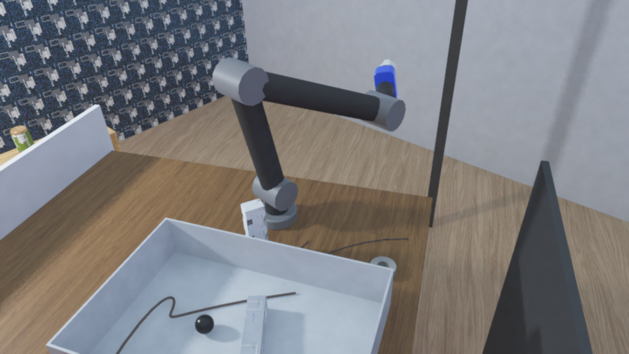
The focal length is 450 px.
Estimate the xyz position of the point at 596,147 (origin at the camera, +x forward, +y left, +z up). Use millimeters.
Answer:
(2541, -1577, 163)

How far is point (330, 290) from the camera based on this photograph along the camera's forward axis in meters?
1.121

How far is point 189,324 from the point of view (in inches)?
41.30

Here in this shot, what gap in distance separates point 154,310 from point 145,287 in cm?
8.2

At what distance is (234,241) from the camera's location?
44.87 inches

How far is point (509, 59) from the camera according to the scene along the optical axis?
264.1cm

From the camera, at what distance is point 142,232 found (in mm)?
1324

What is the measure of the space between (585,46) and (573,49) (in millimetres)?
60

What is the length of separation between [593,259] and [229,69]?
7.339 ft

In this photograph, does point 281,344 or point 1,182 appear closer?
point 281,344

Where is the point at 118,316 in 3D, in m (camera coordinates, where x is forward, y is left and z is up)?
(1.065, 0.458, -0.327)

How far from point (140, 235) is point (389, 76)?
0.864 metres

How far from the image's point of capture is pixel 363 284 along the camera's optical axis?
3.508 feet

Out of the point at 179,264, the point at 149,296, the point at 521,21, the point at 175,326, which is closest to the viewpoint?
the point at 175,326

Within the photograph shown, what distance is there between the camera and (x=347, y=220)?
1342 mm

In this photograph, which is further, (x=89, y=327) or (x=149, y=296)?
(x=149, y=296)

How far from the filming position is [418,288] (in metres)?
1.123

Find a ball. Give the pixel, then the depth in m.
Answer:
(204, 324), 1.004 m
